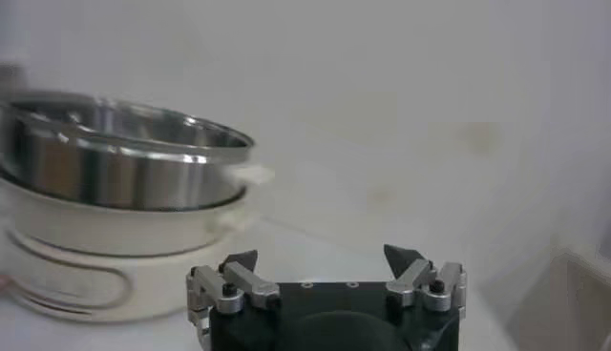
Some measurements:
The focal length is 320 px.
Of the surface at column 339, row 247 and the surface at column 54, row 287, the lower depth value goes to the surface at column 54, row 287.
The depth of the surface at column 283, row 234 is 28 inches.
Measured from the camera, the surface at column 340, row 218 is 28 inches away.
